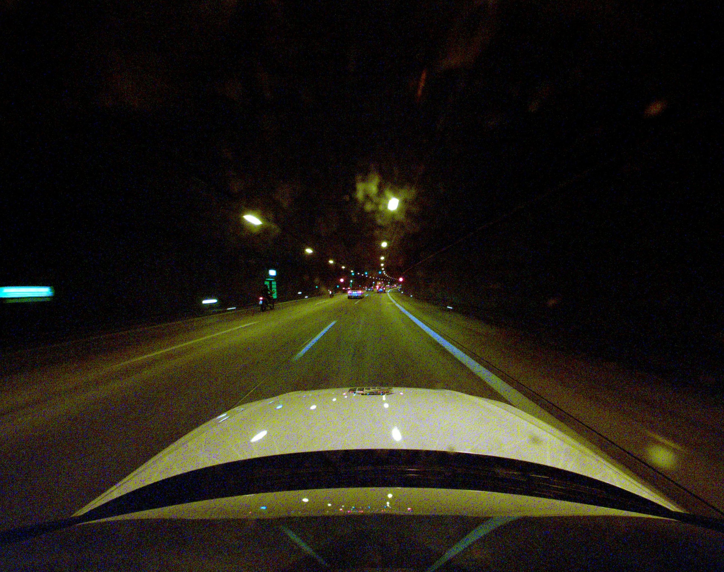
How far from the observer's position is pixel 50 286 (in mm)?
8818

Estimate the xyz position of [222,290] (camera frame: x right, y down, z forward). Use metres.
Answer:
(-10.10, 0.40, 18.90)

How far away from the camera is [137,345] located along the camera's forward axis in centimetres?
748

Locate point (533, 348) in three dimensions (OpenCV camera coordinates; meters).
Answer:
(3.91, 1.50, 6.37)

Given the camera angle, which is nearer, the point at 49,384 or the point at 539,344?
the point at 49,384

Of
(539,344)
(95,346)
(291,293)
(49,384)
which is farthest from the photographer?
(291,293)

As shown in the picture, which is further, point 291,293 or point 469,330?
point 291,293

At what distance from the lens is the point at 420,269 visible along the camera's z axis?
33.3 metres

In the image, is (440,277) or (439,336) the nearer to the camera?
(439,336)

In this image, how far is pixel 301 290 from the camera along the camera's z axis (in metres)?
37.9

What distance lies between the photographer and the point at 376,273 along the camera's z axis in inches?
3018

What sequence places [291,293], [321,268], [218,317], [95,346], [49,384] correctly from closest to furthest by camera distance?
1. [49,384]
2. [95,346]
3. [218,317]
4. [291,293]
5. [321,268]

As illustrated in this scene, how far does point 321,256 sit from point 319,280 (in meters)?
19.7

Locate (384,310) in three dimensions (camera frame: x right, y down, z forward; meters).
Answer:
(1.08, 1.61, 16.86)

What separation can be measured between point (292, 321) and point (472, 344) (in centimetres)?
787

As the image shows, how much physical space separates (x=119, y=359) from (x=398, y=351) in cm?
612

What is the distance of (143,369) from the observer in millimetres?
5161

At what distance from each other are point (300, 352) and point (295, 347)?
569 millimetres

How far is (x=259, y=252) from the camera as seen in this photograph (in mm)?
23693

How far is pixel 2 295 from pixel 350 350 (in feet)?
32.9

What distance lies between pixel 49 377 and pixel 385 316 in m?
11.4

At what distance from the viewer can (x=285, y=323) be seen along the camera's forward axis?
11548 mm

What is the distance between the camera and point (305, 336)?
27.0ft
